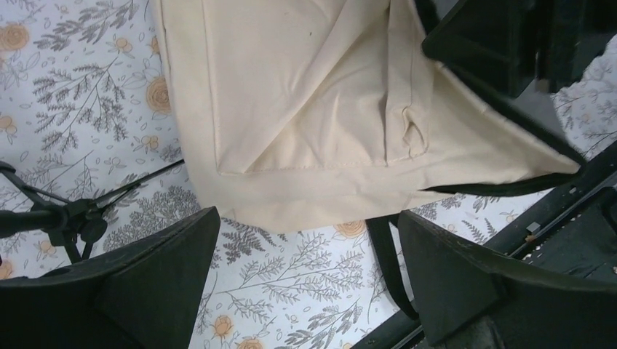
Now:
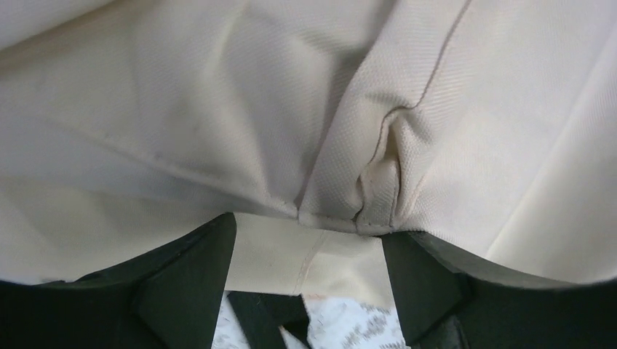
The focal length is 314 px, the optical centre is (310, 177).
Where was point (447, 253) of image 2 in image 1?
on the gripper
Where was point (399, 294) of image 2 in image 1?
on the gripper
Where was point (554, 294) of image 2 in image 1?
on the gripper
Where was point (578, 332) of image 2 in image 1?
on the gripper
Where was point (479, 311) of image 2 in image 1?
on the gripper
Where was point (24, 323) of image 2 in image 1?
on the gripper
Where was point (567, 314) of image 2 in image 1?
on the gripper
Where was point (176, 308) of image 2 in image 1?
on the gripper
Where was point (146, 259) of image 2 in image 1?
on the gripper
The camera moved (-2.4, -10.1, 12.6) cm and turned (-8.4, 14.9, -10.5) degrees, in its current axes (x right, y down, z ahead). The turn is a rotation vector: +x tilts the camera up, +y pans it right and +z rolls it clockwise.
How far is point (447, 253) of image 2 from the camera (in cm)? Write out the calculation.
Same point in image 1: it moves with the camera, so can't triangulate
Depth ≈ 9.1 cm
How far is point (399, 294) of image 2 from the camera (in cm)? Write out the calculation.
Same point in image 1: it moves with the camera, so can't triangulate
Depth ≈ 11.6 cm
